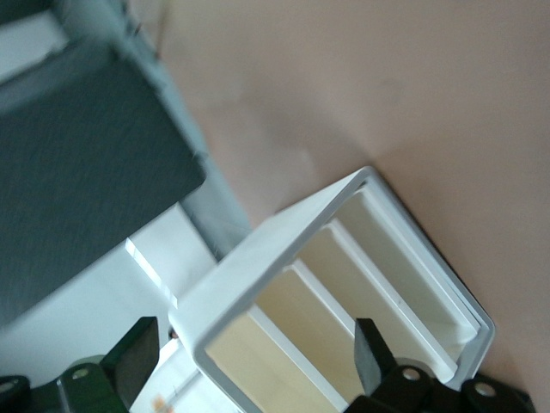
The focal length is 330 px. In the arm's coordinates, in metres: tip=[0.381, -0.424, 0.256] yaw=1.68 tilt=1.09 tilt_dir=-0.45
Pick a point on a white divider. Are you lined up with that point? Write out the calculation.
White divider: at (390, 316)
Going straight down, the gripper lands at: (487, 100)
Offset right in the image ≈ 0.041 m (measured in the arm's xy plane; from this camera angle, the point appears left of the landing spot)
Offset up in the image ≈ -0.253 m
Image right, in the arm's axes = (cos(yaw), sin(yaw)) = (cos(1.68), sin(1.68)) = (-0.109, 0.994)
Image up, in the arm's axes = (-sin(yaw), cos(yaw)) = (-0.994, -0.109)
Move = offset right × image right + offset up × image up = 0.041 × (-0.109, 0.994) + (-0.253) × (-0.994, -0.109) = (0.247, 0.068) m
Target = tip + move = (0.381, -0.424) + (0.247, 0.068) = (0.628, -0.356) m
Length of the move = √(0.247² + 0.068²) = 0.256 m
Lined up (within 0.02 m)? 0.256 ≥ 0.02, so no
